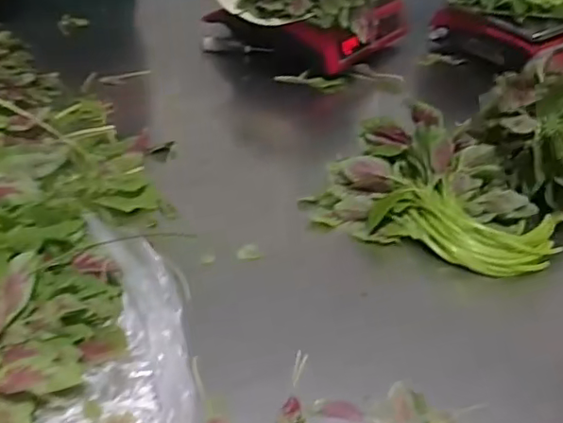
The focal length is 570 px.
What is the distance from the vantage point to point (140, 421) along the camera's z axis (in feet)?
1.688

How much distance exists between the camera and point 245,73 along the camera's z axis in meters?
1.183

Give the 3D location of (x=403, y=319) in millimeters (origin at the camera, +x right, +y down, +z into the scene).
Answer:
(175, 159, 822)

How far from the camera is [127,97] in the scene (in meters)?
1.321

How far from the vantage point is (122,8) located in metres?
1.431

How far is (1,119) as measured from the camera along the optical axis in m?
0.805

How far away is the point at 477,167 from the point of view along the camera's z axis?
78.0 cm

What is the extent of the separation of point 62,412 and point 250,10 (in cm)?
76.5

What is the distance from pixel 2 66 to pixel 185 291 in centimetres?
53.9

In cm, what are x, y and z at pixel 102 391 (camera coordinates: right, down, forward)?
(-17.6, 17.7, 53.5)

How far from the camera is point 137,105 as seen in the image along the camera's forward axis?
133.9 centimetres

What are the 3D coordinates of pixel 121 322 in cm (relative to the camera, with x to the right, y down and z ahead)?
(-17.6, 12.3, 60.7)

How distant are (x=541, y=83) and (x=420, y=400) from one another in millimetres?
555

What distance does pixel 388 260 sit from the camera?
825 millimetres

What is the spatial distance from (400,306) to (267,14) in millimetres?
554

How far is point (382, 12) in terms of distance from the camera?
116.9cm
